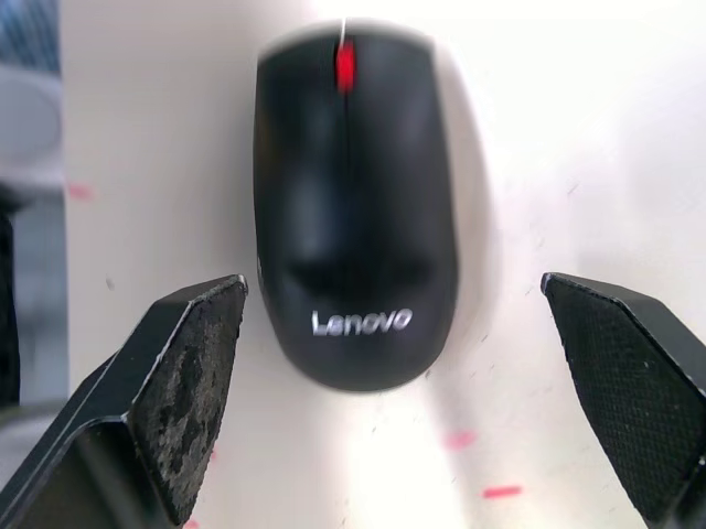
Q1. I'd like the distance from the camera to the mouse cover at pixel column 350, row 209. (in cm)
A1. Maybe 12.2 cm.

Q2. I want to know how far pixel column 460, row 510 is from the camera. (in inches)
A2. It's 5.4 in away.

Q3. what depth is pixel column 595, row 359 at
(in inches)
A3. Estimated at 3.2 in.

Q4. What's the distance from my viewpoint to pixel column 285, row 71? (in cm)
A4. Maybe 13.4 cm.

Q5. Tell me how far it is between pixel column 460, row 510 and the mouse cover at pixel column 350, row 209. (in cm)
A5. Somewhere around 10.1 cm.

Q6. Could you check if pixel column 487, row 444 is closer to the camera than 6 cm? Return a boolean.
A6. false

